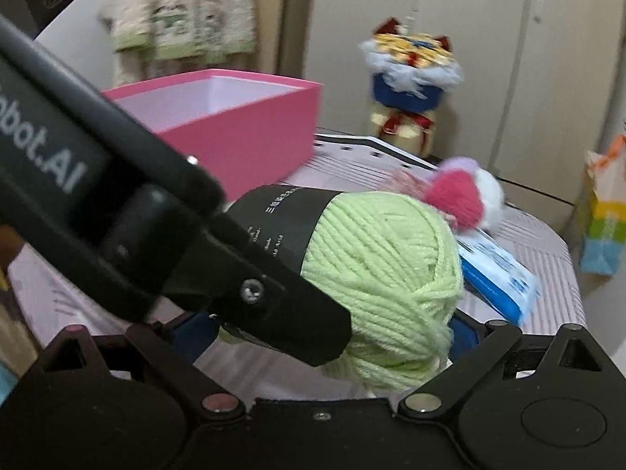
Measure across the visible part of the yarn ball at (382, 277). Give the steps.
True size ≈ 6.5 cm
Edge pixels: (360, 381), (400, 194)
Size in the image = √((400 − 360)² + (381 − 194)²) = 191 px
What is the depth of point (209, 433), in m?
0.048
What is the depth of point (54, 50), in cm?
100.9
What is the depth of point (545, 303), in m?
0.291
